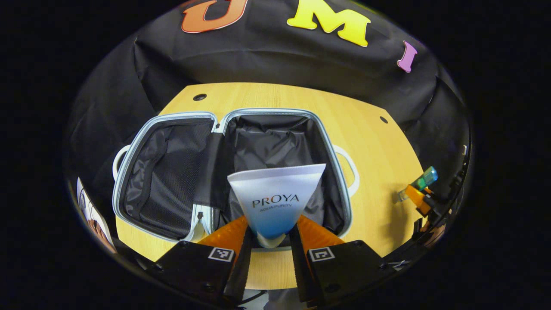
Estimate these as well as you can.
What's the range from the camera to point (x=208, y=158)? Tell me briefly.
From the viewpoint of this photo, point (x=208, y=158) is 20.7cm away.
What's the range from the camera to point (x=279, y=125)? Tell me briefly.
From the viewpoint of this photo, point (x=279, y=125) is 32.8cm away.
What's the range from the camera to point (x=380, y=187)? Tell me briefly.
From the viewpoint of this photo, point (x=380, y=187) is 29.8cm away.
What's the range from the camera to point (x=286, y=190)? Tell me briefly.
From the viewpoint of this photo, point (x=286, y=190) is 7.7cm away.
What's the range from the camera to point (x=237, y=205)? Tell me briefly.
From the viewpoint of this photo, point (x=237, y=205) is 22.8cm away.
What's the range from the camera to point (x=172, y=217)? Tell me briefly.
From the viewpoint of this photo, point (x=172, y=217) is 16.0cm away.
